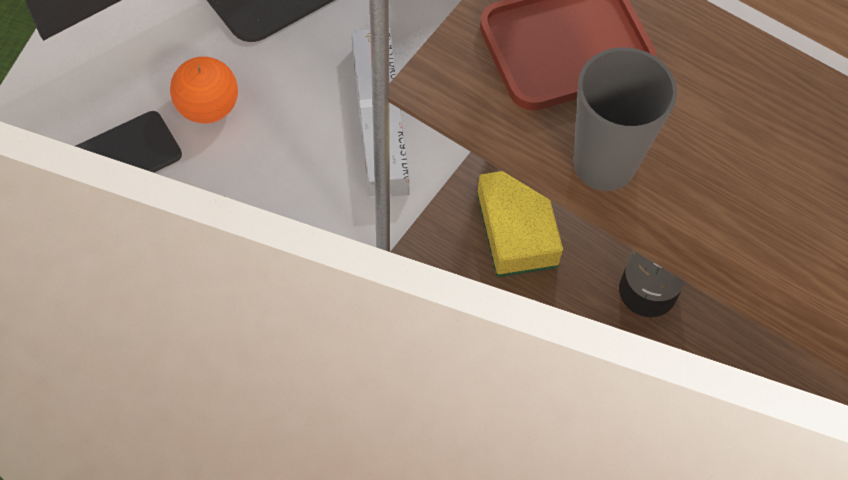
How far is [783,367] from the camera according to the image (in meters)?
1.206

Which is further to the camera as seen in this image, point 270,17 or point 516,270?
point 270,17

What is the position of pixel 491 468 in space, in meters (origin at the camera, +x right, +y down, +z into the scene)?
(0.049, 0.167, 0.890)

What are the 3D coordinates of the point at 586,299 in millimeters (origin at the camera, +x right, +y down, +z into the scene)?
(165, 60, 1235)

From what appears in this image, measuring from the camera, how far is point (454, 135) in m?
0.963

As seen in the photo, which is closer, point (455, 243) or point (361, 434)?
point (361, 434)

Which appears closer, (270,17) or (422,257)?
(422,257)

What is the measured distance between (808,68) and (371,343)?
472 mm

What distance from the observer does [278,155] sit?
4.303ft

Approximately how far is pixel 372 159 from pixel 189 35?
0.924 feet

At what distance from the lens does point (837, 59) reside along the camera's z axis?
1386 mm

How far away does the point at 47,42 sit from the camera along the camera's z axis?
1.372 metres

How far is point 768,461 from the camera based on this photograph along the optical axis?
698mm

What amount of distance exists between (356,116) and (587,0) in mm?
383

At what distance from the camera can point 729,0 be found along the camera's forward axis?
1421 mm

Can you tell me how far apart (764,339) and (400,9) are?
551 mm

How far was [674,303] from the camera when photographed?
4.012ft
